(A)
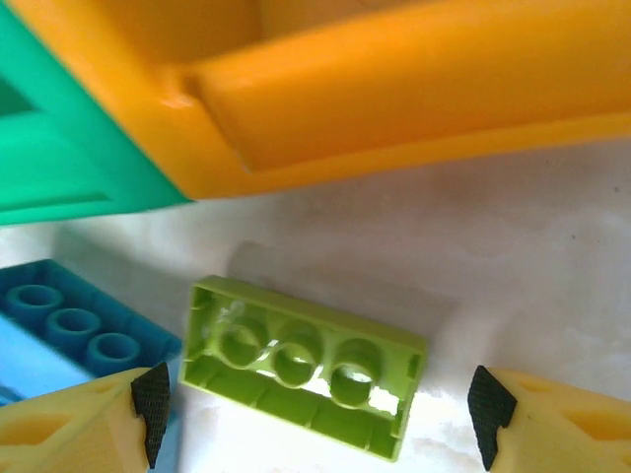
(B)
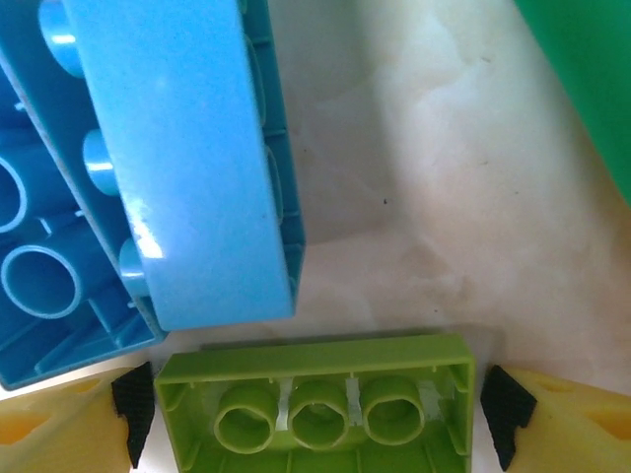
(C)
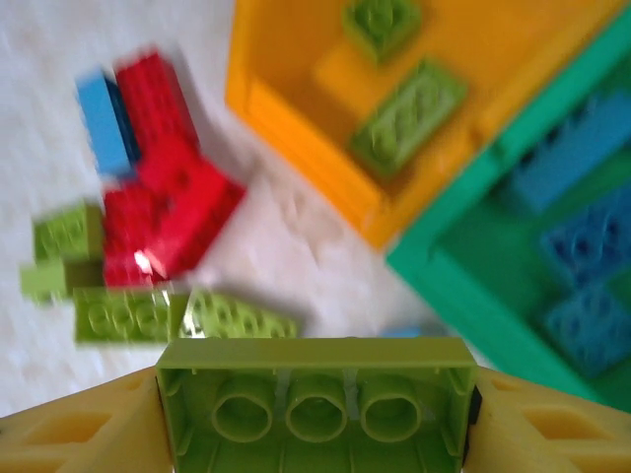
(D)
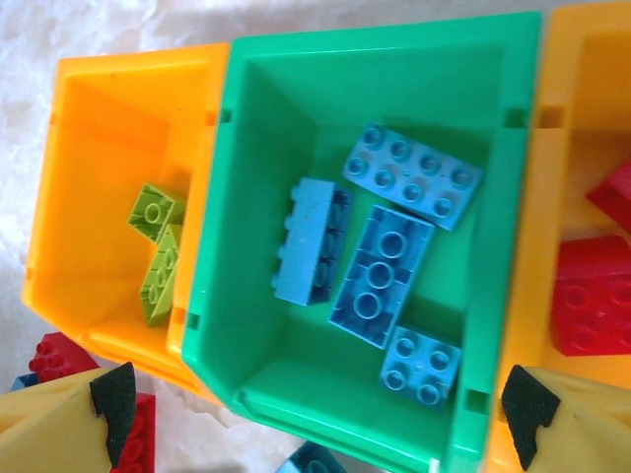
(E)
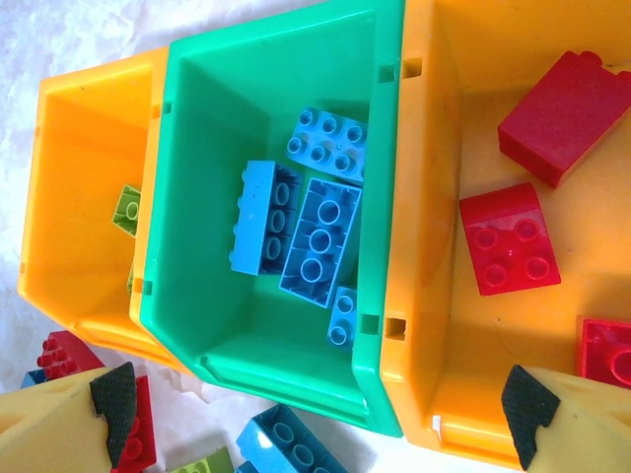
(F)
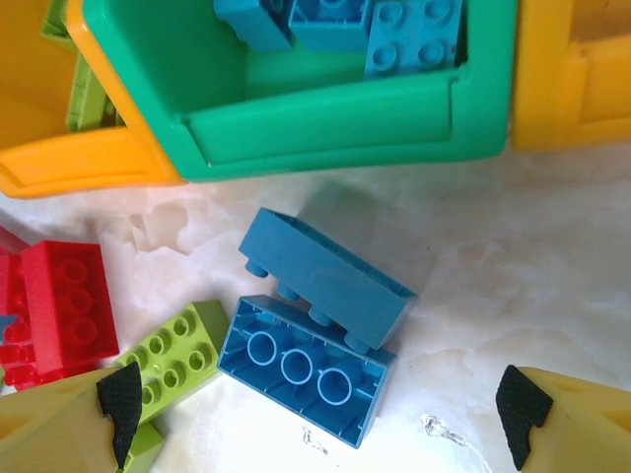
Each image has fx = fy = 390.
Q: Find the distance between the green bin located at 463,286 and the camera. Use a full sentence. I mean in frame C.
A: The green bin located at 463,286 sits 16.9 centimetres from the camera.
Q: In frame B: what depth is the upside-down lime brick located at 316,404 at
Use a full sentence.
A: The upside-down lime brick located at 316,404 is at a depth of 8.8 centimetres.
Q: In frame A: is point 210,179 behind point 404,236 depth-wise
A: No
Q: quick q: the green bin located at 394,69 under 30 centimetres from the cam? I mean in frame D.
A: Yes
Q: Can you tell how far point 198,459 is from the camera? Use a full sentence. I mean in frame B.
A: Along the camera's viewing axis, point 198,459 is 9.0 centimetres out.
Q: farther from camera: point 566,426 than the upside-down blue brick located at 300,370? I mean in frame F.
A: No
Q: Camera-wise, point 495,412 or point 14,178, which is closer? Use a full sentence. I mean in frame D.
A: From the camera's viewpoint, the closer of point 495,412 and point 14,178 is point 495,412.
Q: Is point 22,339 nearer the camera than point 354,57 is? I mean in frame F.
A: No
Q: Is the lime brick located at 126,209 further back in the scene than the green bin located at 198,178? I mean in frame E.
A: Yes
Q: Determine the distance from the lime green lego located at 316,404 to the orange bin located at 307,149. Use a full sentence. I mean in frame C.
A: Taking depth into account, the lime green lego located at 316,404 and the orange bin located at 307,149 are 13.8 centimetres apart.
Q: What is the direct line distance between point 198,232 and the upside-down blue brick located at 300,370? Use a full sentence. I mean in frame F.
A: The distance separating point 198,232 and the upside-down blue brick located at 300,370 is roughly 8.9 centimetres.
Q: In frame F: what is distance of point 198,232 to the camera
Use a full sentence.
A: Point 198,232 is at a depth of 19.5 centimetres.
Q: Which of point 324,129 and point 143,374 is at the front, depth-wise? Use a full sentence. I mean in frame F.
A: Out of point 324,129 and point 143,374, closest to the camera is point 324,129.
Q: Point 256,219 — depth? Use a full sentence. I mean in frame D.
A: Measured from the camera, point 256,219 is 18.6 centimetres away.
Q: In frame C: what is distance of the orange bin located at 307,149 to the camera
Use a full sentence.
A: The orange bin located at 307,149 lies at roughly 19.4 centimetres from the camera.
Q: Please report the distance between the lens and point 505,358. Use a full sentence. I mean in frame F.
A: The depth of point 505,358 is 13.9 centimetres.
